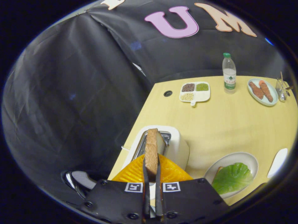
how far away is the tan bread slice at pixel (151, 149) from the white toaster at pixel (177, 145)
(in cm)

10.2 cm

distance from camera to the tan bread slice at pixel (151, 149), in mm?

117 mm

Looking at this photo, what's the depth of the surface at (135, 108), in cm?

86.5 cm

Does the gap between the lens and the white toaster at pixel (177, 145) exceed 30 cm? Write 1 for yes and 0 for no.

0

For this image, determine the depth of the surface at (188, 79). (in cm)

64.0 cm

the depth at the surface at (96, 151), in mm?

664 mm

